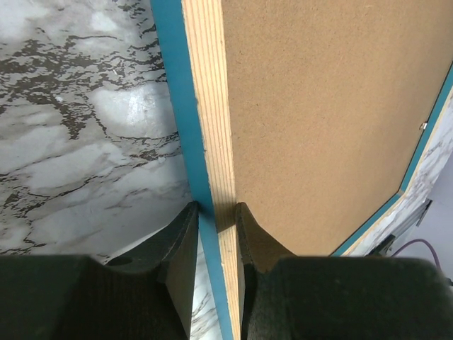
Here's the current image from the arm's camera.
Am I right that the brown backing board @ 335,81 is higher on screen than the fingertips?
Yes.
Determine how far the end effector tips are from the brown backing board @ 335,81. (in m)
Estimated at 0.113m.
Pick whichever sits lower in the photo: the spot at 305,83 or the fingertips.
In the photo, the fingertips appear lower than the spot at 305,83.
